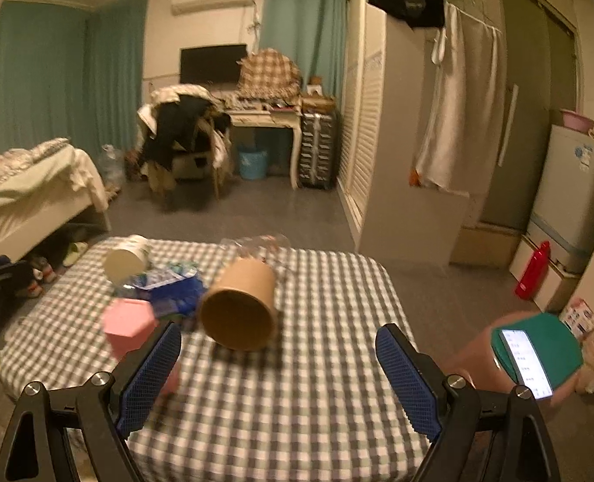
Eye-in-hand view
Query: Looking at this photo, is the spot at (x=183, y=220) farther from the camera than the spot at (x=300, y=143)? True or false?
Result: False.
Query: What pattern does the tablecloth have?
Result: The tablecloth has a checked pattern of dark and white squares.
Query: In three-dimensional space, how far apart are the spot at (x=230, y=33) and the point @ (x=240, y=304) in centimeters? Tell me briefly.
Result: About 290 cm, straight-line.
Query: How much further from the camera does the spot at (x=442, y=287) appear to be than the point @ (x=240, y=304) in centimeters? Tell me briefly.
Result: I'd say 94 cm.
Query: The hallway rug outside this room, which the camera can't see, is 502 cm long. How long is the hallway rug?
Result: 502 cm
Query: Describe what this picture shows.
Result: Two gripper fingers reach toward a cloth-covered table holding several objects, in a room with a bed, a cluttered desk, a suitcase and curtains.
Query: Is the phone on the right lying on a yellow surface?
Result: No, the surface under the phone is green.
